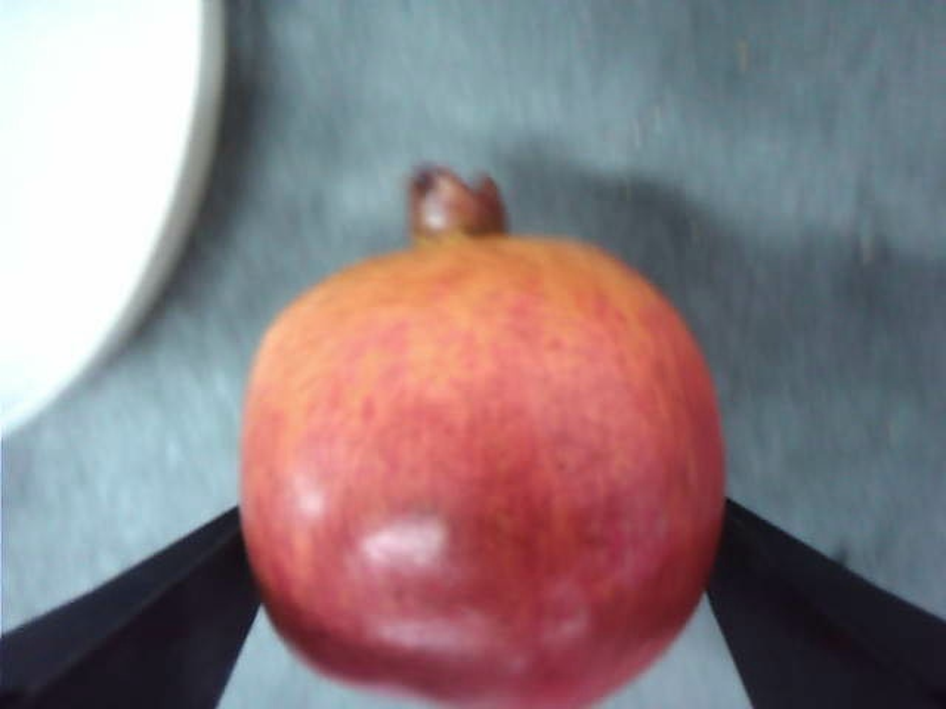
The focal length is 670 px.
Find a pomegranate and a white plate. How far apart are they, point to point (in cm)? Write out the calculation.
Pomegranate: at (481, 460), depth: about 7.8 cm
White plate: at (89, 177), depth: about 17.8 cm
Difference in the image plane: about 12.0 cm
Depth difference = 17.8 - 7.8 = 10.0 cm
Straight-line distance = sqrt(difference in the image plane^2 + depth difference^2) = sqrt(12.0^2 + 10.0^2) = 15.6 cm
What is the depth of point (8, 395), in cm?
18.5
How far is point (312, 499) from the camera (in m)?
0.082
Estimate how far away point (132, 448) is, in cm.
18.1
